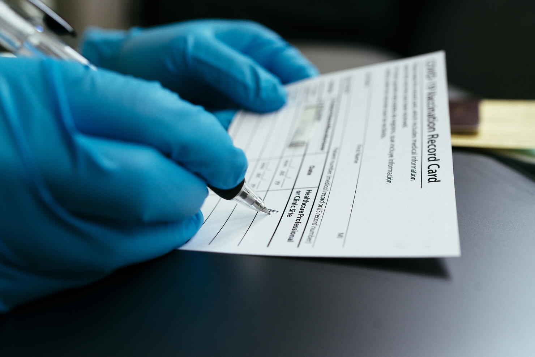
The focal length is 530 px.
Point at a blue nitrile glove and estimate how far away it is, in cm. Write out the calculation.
Position in the image: (205, 61)
Edge pixels: (81, 45), (315, 74)
Span in pixels = √((315 - 81)² + (74 - 45)²) = 236 px
Physical span ≈ 9.4 cm
Depth = focal length · physical span / span in pixels = 530 · 9.4 / 236 = 21.1 cm
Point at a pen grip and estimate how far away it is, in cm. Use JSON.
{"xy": [228, 191], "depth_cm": 14.2}
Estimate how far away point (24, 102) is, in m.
0.126
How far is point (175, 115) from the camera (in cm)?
13.4
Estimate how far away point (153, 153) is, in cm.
13.2
